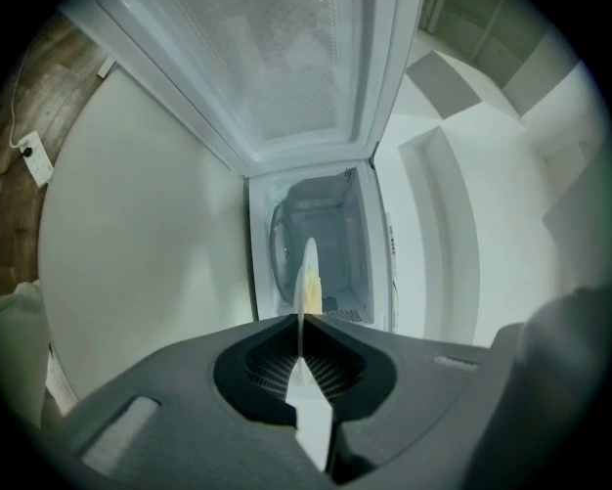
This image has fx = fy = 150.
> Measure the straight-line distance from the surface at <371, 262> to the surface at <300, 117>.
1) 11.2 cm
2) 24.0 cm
2
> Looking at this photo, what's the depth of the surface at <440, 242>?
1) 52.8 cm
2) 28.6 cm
1
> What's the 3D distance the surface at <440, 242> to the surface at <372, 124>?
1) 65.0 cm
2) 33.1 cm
1
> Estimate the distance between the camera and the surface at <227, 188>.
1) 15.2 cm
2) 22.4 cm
2
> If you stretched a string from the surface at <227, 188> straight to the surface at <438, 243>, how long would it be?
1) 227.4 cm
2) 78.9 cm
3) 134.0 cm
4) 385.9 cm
2
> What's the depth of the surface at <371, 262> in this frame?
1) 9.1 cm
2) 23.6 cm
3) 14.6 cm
2
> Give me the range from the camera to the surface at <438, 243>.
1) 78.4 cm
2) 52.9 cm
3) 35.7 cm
2
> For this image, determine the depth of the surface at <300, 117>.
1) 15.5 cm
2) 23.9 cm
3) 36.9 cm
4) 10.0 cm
1
